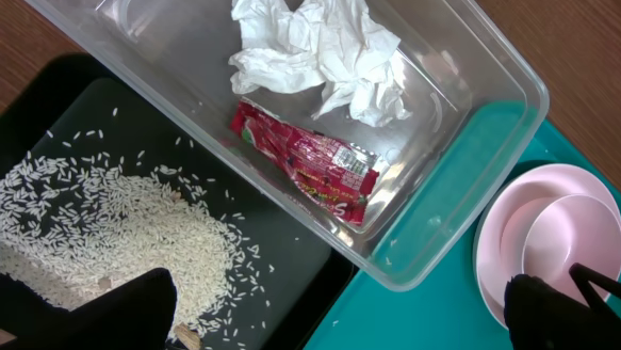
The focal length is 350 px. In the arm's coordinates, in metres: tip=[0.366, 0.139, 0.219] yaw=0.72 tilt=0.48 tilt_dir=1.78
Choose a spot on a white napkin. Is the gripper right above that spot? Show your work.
White napkin: pixel (313, 46)
Spot straight below the gripper: (291, 209)
Offset right in the image ~ 0.021 m
Offset up in the image ~ 0.116 m
Image right, in the arm's axes = (cos(yaw), sin(yaw)) = (cos(0.72), sin(0.72)) = (0.752, 0.659)
Image up, in the arm's axes = (-sin(yaw), cos(yaw)) = (-0.659, 0.752)
Move = offset right * image right + offset up * image up = 0.021 * (0.752, 0.659) + 0.116 * (-0.659, 0.752) = (-0.061, 0.101) m
New position = tip + move = (0.366, 0.139) + (-0.061, 0.101) = (0.305, 0.240) m
Distance to move = sqrt((-0.061)**2 + 0.101**2) = 0.118 m
Lined up (within 0.02 m)? 0.118 >= 0.02, so no
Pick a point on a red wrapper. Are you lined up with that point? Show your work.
Red wrapper: pixel (325, 164)
Spot straight below the gripper: (291, 209)
Offset right in the image ~ 0.038 m
Offset up in the image ~ 0.025 m
Image right, in the arm's axes = (cos(yaw), sin(yaw)) = (cos(0.72), sin(0.72)) = (0.752, 0.659)
Image up, in the arm's axes = (-sin(yaw), cos(yaw)) = (-0.659, 0.752)
Move = offset right * image right + offset up * image up = 0.038 * (0.752, 0.659) + 0.025 * (-0.659, 0.752) = (0.012, 0.044) m
New position = tip + move = (0.366, 0.139) + (0.012, 0.044) = (0.378, 0.183) m
Distance to move = sqrt(0.012**2 + 0.044**2) = 0.046 m
Lined up (within 0.02 m)? 0.046 >= 0.02, so no
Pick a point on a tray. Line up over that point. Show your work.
Tray: pixel (434, 319)
Spot straight below the gripper: (291, 209)
Offset right in the image ~ 0.157 m
Offset up in the image ~ -0.135 m
Image right, in the arm's axes = (cos(yaw), sin(yaw)) = (cos(0.72), sin(0.72)) = (0.752, 0.659)
Image up, in the arm's axes = (-sin(yaw), cos(yaw)) = (-0.659, 0.752)
Move = offset right * image right + offset up * image up = 0.157 * (0.752, 0.659) + (-0.135) * (-0.659, 0.752) = (0.207, 0.002) m
New position = tip + move = (0.366, 0.139) + (0.207, 0.002) = (0.573, 0.141) m
Distance to move = sqrt(0.207**2 + 0.002**2) = 0.207 m
Lined up already (within 0.02 m)? 0.207 >= 0.02, so no
